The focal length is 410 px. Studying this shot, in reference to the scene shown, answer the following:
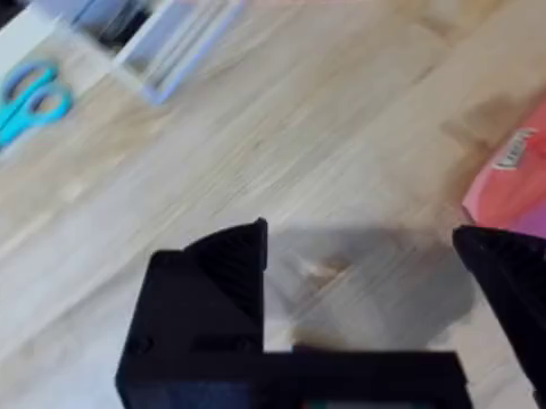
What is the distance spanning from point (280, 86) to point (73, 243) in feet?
0.855

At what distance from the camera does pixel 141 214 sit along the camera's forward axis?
41.0 cm

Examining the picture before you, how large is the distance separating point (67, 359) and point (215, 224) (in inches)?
7.55

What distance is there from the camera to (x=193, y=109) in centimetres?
42.4

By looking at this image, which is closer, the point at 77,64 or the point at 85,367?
the point at 85,367

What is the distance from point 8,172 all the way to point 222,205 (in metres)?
0.240

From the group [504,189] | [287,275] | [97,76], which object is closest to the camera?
[504,189]

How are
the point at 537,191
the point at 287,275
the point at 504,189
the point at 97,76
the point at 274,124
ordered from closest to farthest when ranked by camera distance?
the point at 537,191, the point at 504,189, the point at 287,275, the point at 274,124, the point at 97,76

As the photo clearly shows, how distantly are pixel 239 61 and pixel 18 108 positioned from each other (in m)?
0.245

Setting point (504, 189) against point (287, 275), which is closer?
point (504, 189)

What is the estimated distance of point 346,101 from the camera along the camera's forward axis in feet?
1.320

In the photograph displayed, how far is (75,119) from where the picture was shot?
0.441 meters

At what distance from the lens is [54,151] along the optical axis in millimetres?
437

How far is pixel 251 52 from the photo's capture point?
0.426 m

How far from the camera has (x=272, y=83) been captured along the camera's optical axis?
0.417m

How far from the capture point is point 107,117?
0.436 m

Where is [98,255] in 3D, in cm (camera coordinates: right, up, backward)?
(-17.3, -5.0, -40.9)

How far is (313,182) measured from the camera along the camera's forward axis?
1.289ft

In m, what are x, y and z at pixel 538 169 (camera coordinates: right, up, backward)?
(0.190, 0.025, -0.300)

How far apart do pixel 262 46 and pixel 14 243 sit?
326 millimetres

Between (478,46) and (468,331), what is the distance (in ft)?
0.858

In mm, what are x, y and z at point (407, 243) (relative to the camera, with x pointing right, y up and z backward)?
(120, -35, -371)

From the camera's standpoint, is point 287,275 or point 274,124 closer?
point 287,275
